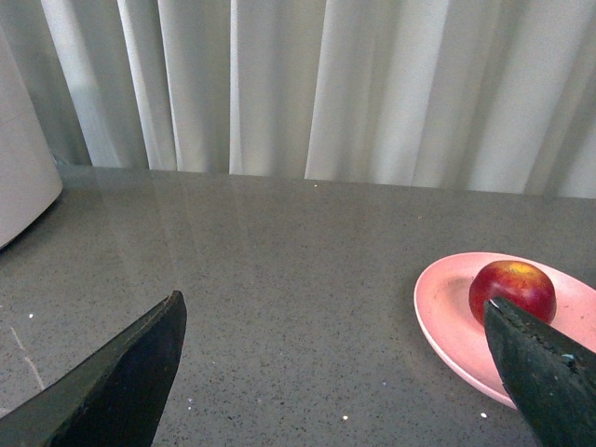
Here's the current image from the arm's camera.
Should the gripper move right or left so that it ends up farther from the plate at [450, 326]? left
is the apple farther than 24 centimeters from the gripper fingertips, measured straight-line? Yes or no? yes
